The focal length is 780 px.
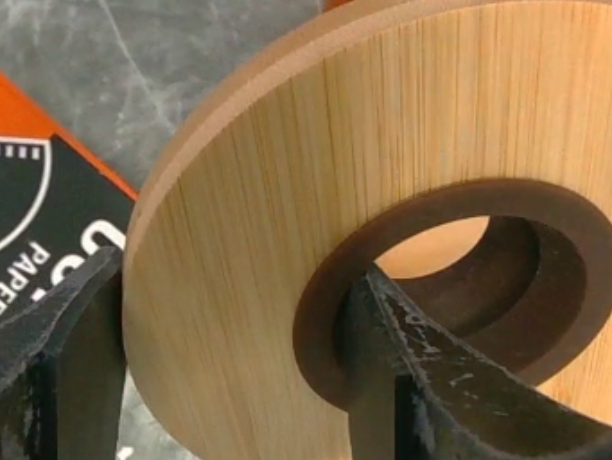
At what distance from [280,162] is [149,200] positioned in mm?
21

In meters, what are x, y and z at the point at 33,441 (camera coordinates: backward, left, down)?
(-0.080, 0.028, 0.022)

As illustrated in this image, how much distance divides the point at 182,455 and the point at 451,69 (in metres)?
0.373

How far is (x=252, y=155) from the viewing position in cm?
11.0

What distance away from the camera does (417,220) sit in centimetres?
12.3

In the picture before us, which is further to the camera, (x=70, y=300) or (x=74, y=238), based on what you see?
(x=74, y=238)

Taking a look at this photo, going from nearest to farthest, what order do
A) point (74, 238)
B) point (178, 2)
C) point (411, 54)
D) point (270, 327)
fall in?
point (411, 54) → point (270, 327) → point (74, 238) → point (178, 2)

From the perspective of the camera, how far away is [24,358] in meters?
0.090

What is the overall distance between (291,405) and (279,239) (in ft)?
0.137

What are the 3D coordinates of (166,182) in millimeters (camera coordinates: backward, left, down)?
(-113, 21, -7)

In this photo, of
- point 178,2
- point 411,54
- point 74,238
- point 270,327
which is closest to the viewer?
point 411,54

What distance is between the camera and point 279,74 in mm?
106

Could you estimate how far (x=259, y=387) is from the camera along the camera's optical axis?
144mm

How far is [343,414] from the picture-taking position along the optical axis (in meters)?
0.154

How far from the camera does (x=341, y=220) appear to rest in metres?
0.121

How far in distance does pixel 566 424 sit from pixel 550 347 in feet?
0.271

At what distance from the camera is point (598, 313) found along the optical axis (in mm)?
148

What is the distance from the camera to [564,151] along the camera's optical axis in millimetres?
121

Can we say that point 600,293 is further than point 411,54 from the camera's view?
Yes

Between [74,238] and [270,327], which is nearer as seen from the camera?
[270,327]

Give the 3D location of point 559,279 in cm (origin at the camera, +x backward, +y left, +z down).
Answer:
(-14.9, -4.8, 0.9)

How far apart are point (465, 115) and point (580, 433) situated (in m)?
0.055

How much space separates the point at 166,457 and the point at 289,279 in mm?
337
